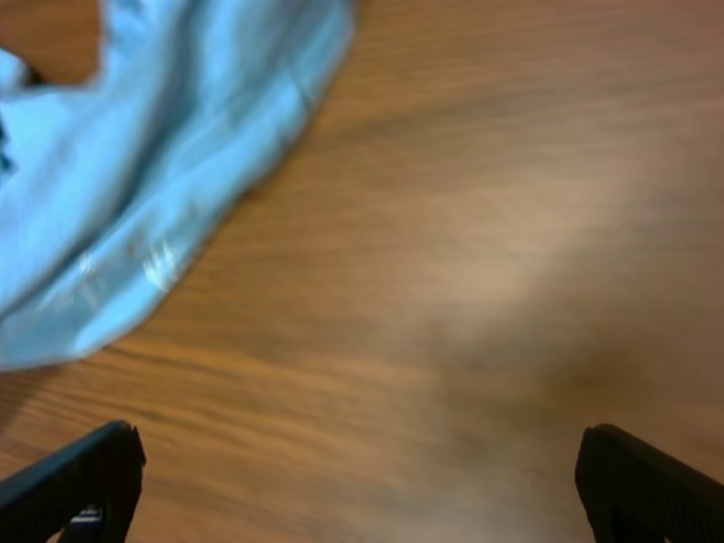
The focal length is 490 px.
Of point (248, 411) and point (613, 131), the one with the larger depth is point (248, 411).
